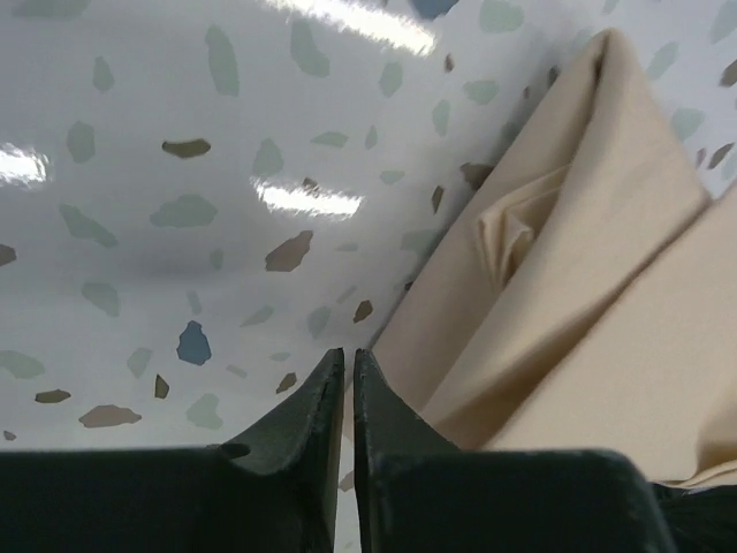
Tell me the distance between the camera and the spot at pixel <477, 38>. Reply in plain English.
Along the camera's viewing axis, the spot at pixel <477, 38> is 165 mm out.
Tell me the distance between the camera and the spot at pixel <280, 442>. Reply in plain English.
Along the camera's viewing axis, the spot at pixel <280, 442> is 75 mm out.
Tell me the distance between the camera and the spot at pixel <263, 139>. Reply in plain English.
Along the camera's viewing axis, the spot at pixel <263, 139> is 150 mm out.
Tell me the distance between the camera and the spot at pixel <677, 273>. Reply in plain English.
Along the camera's viewing axis, the spot at pixel <677, 273> is 193 mm out.
